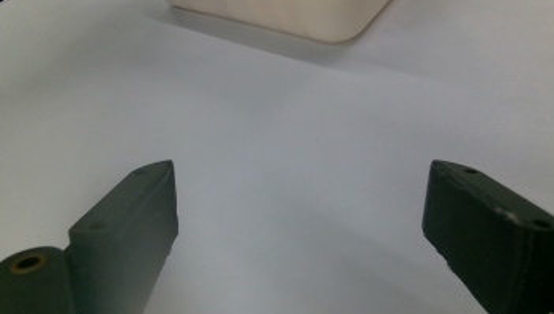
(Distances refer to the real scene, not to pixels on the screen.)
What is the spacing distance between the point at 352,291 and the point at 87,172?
17.7cm

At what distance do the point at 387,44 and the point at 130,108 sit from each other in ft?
0.616

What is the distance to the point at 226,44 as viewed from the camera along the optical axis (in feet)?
0.901

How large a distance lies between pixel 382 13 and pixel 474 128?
0.400 ft

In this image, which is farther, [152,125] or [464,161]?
[152,125]

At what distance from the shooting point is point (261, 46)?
26.3 centimetres

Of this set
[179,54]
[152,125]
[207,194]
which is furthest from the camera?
[179,54]

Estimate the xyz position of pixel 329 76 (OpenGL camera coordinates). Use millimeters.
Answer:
(34, 53, -226)

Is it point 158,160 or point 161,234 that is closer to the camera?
point 161,234

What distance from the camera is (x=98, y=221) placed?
67mm

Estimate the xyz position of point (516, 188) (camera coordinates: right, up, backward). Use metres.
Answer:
(0.107, -0.014, -0.154)

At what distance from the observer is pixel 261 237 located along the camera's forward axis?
165mm

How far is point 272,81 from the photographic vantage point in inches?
9.24

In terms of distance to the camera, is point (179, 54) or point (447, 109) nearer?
point (447, 109)

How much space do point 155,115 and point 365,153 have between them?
0.146 metres

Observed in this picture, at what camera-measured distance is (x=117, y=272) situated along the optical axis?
0.066 meters

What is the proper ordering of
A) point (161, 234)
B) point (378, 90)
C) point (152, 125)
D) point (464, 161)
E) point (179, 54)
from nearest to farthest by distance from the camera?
point (161, 234) → point (464, 161) → point (378, 90) → point (152, 125) → point (179, 54)

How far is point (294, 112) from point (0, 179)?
20.8 centimetres

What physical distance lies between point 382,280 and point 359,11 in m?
0.165

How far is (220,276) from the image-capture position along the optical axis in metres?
0.157

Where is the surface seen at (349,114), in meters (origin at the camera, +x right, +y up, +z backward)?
(0.043, 0.025, -0.202)

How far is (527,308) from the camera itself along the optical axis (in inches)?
2.68

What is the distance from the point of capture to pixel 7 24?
406mm
